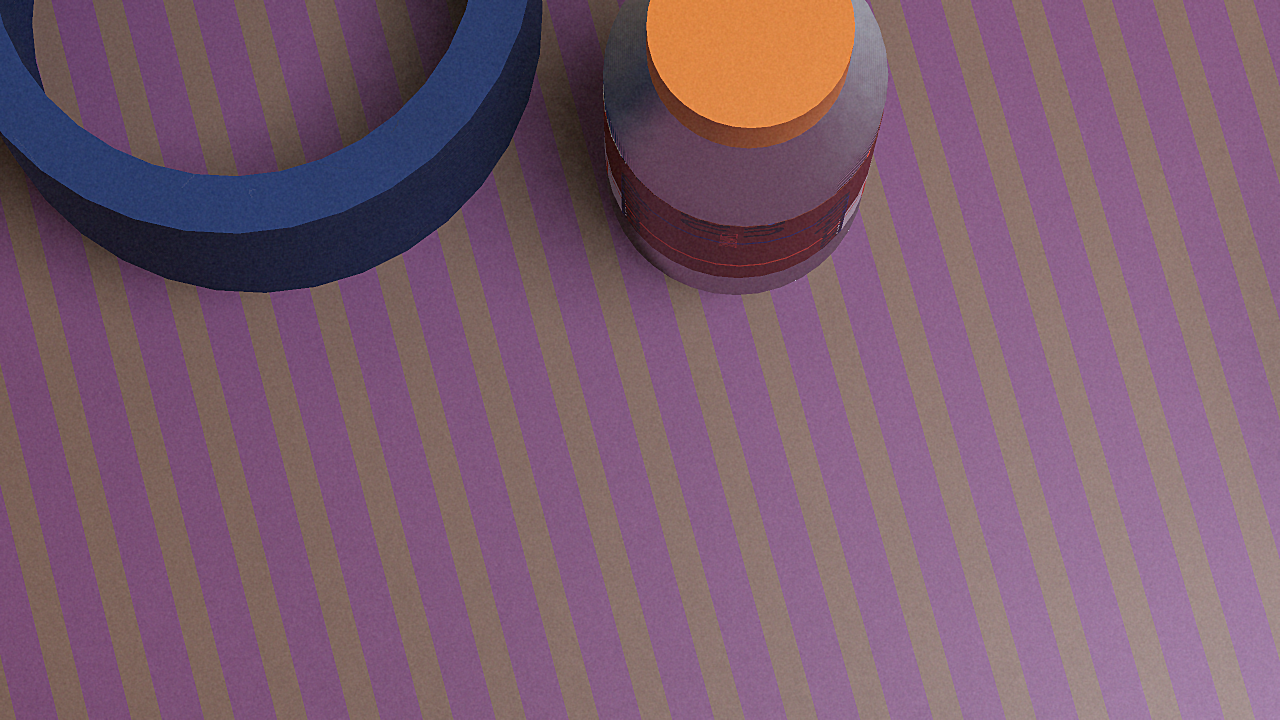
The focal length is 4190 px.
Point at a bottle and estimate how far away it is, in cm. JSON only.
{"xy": [740, 133], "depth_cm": 60.4}
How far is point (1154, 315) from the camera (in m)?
0.690
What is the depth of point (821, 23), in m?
0.603
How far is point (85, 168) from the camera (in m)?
0.645
